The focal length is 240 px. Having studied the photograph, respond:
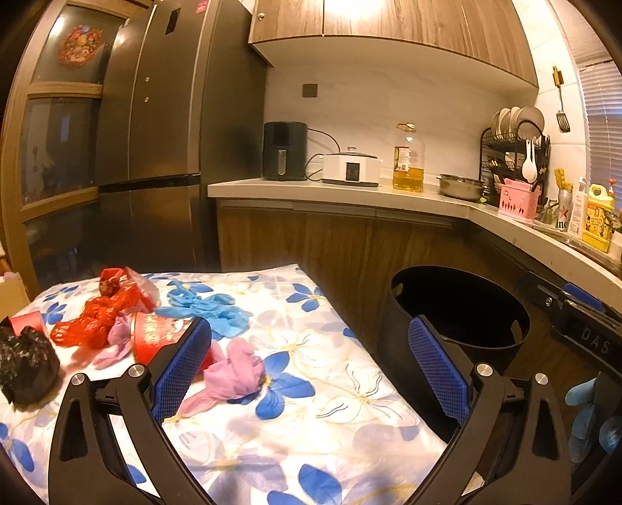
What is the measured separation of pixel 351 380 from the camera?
0.25 metres

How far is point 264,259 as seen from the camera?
36.55 inches

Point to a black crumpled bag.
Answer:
[23,365]

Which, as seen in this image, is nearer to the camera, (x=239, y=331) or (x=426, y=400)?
(x=426, y=400)

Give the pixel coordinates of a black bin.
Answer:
(466, 303)

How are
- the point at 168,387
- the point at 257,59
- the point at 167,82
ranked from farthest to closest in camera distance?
the point at 257,59 → the point at 167,82 → the point at 168,387

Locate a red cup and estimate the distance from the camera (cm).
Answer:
(156, 334), 18.9 cm

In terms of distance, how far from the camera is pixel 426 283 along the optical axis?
381mm

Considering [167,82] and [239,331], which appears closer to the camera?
[239,331]

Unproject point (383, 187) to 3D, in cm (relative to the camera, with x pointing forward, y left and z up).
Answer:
(102.3, -33.5, 30.3)

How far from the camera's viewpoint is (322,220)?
32.91 inches

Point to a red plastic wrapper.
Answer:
(89, 326)

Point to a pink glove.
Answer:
[233, 373]

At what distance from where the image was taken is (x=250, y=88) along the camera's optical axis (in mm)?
1004

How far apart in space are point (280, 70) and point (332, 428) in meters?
1.60

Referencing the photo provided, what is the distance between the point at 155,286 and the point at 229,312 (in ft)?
0.49

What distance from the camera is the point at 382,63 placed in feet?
3.22

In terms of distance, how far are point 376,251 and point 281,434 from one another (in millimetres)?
735

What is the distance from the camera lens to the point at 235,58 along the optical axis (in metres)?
0.79

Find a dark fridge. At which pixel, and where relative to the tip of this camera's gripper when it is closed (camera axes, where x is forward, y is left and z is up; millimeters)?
[156, 155], offset (594, 585, 410)

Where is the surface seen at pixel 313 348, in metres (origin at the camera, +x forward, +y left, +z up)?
(0.299, -0.005, -0.124)

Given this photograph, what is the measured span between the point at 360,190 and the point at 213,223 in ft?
1.95

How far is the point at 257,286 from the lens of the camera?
0.47 m
